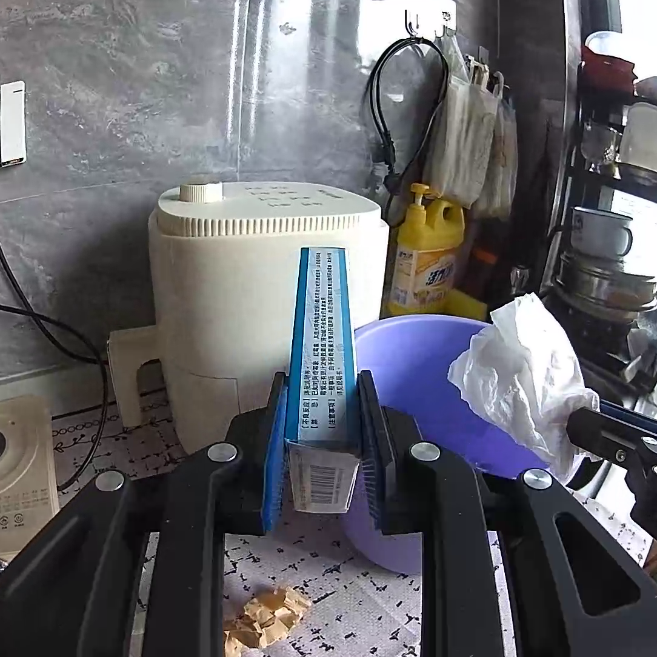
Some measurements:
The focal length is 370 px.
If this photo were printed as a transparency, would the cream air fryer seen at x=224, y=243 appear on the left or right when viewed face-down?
right
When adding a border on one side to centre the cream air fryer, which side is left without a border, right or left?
right
